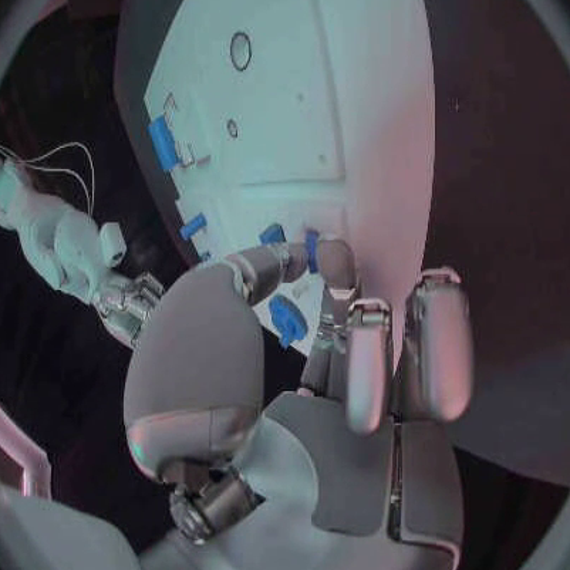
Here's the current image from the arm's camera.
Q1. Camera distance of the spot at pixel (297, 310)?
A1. 23 centimeters.

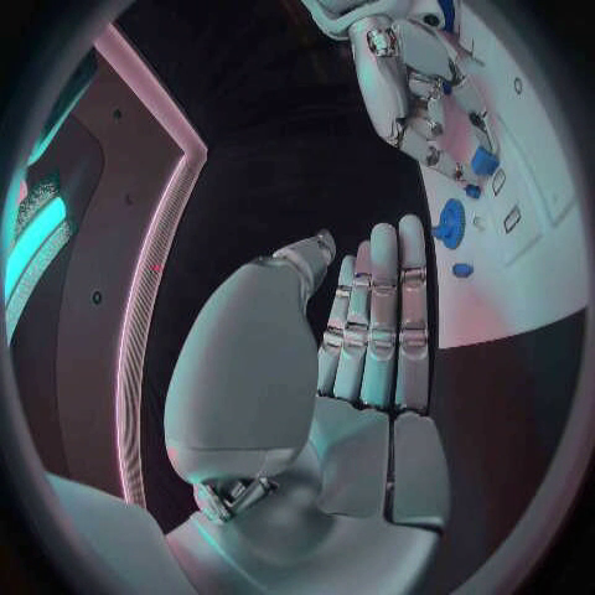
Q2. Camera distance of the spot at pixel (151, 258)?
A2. 80 centimeters.

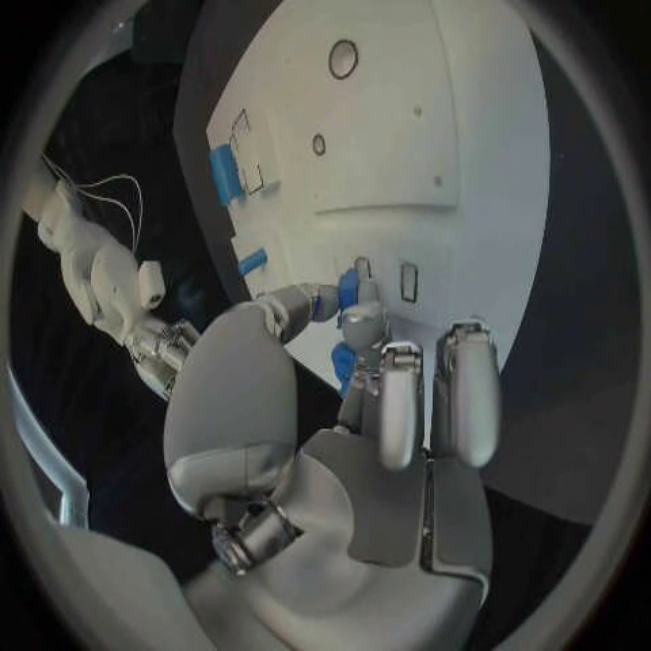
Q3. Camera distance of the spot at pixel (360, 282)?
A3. 14 centimeters.

